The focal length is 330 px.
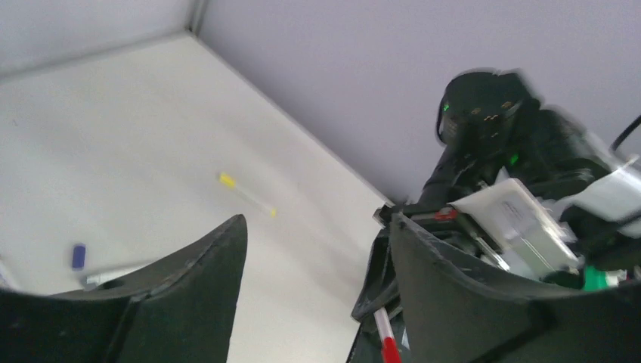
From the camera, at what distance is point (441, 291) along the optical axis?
85 millimetres

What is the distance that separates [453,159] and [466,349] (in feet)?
0.82

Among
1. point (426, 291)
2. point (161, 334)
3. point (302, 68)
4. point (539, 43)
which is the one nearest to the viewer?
point (161, 334)

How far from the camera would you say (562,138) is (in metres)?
0.28

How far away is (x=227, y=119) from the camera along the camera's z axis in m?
0.71

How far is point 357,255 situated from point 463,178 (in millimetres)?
422

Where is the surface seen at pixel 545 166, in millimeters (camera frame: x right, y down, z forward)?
(194, -14, 281)

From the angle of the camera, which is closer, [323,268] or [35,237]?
[35,237]

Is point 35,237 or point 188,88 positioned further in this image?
point 188,88

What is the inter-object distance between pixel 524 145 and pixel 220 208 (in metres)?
0.47

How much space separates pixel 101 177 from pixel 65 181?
4.5 cm

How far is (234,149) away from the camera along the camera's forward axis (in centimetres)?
67.2

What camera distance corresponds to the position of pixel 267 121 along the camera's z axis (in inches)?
30.62

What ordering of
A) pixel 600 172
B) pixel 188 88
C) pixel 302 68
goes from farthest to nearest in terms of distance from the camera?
pixel 302 68 > pixel 188 88 > pixel 600 172

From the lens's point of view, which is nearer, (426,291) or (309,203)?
(426,291)

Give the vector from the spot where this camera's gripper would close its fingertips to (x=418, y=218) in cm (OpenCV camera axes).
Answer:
(8.0, 1.1, 11.5)

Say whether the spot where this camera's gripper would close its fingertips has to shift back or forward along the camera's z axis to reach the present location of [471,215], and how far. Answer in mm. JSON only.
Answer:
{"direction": "forward", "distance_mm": 93}

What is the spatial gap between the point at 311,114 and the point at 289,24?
0.716 feet

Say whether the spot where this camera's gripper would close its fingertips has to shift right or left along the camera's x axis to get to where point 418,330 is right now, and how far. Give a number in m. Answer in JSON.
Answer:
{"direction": "right", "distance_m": 0.033}

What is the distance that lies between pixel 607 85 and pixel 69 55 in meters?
0.98

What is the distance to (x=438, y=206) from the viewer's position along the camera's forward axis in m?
0.26

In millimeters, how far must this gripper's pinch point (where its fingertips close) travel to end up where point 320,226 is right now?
529

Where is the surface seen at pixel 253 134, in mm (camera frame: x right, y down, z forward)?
(-153, -108, 726)

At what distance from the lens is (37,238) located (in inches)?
16.25

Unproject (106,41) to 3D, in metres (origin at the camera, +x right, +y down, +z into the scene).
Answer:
(-0.430, -0.280, 0.640)

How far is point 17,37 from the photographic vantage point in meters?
0.50

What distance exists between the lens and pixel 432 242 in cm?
10.8
